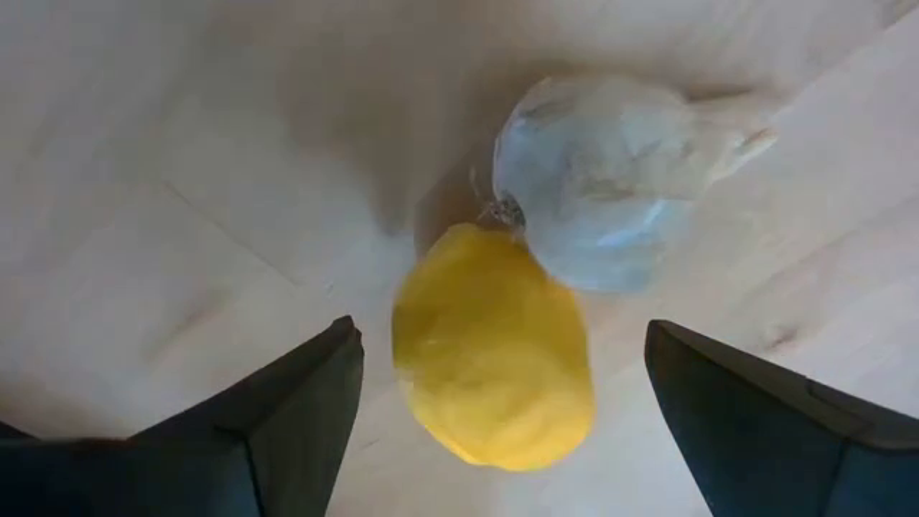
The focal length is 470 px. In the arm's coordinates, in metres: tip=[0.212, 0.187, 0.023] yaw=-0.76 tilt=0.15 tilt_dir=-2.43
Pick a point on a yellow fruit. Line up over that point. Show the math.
Yellow fruit: pixel (490, 336)
Where the gripper would land: (507, 338)
Gap right in the picture: about -0.004 m
Gap up in the picture: about 0.007 m
Picture right, in the arm's axes = (cos(yaw), sin(yaw)) = (cos(-0.76), sin(-0.76)) = (0.725, -0.689)
Picture up, in the arm's axes = (-sin(yaw), cos(yaw)) = (0.689, 0.725)
Move = gap right * picture right + gap up * picture up = -0.004 * (0.725, -0.689) + 0.007 * (0.689, 0.725) = (0.002, 0.008) m
Target = tip + move = (0.212, 0.187) + (0.002, 0.008) = (0.214, 0.195) m
Length of the move = sqrt(0.002^2 + 0.008^2) = 0.008 m
Lined up before moving (within 0.02 m)? 0.008 < 0.02, so yes
